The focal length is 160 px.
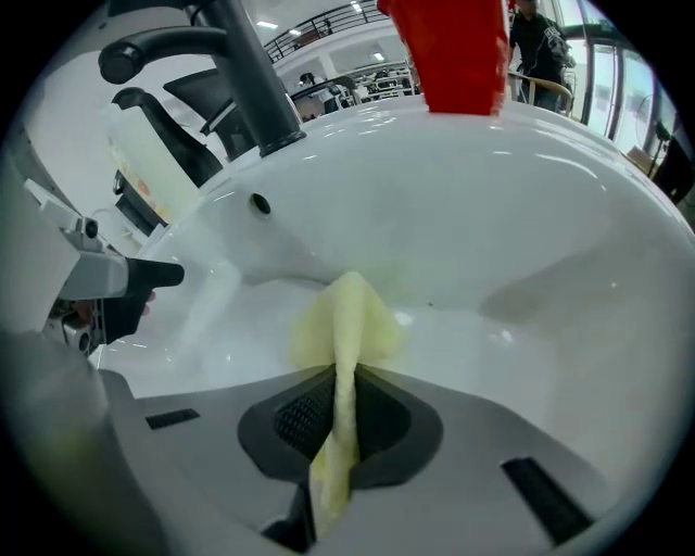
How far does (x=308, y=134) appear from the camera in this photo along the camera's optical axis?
96 millimetres

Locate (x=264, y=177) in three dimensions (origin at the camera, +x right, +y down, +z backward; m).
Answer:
(-0.056, -0.072, -0.093)

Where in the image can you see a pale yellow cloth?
(343,319)

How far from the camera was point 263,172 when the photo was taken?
93 millimetres

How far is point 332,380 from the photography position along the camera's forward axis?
3.75 inches

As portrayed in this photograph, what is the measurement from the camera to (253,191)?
102 mm

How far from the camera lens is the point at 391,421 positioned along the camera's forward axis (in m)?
0.061

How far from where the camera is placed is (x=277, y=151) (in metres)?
0.098

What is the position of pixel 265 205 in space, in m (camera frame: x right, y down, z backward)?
(-0.062, -0.059, -0.110)

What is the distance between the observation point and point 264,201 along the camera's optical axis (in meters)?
0.107

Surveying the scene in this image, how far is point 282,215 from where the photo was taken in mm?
111
